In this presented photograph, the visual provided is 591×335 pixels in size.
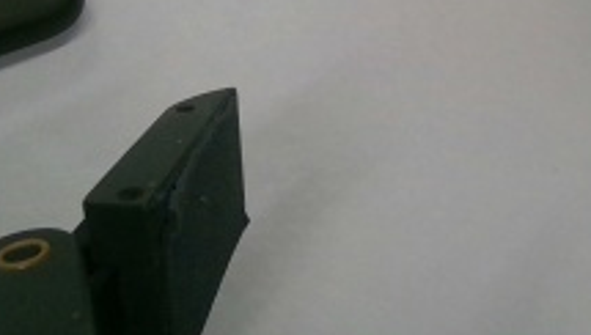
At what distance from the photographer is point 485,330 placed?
159 mm

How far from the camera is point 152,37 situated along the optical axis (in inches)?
6.47

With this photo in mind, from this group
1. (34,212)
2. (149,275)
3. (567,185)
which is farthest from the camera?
(567,185)

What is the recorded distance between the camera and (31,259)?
0.07 meters

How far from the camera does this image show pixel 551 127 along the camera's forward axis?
0.20 m

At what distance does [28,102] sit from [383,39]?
103mm

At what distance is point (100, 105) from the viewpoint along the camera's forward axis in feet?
0.50

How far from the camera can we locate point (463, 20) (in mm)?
203

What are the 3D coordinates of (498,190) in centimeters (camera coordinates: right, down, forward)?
(6.3, 0.7, 17.9)

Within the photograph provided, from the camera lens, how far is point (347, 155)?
16.8 cm

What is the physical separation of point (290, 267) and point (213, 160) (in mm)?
66

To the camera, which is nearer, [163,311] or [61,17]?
[163,311]

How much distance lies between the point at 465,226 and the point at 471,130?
0.03 metres

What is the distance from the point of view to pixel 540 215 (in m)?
0.18

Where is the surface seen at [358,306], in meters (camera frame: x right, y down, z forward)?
(0.016, 0.035, 0.152)

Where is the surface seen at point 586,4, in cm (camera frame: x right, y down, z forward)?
(12.0, -6.7, 22.9)

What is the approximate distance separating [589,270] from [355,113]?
8.7 cm

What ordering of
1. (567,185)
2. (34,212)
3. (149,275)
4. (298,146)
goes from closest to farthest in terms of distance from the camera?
(149,275) < (34,212) < (298,146) < (567,185)

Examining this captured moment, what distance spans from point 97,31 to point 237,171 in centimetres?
7.4

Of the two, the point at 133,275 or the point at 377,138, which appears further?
the point at 377,138

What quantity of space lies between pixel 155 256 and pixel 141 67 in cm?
9.8

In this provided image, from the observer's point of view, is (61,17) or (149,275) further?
(61,17)

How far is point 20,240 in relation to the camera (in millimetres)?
76
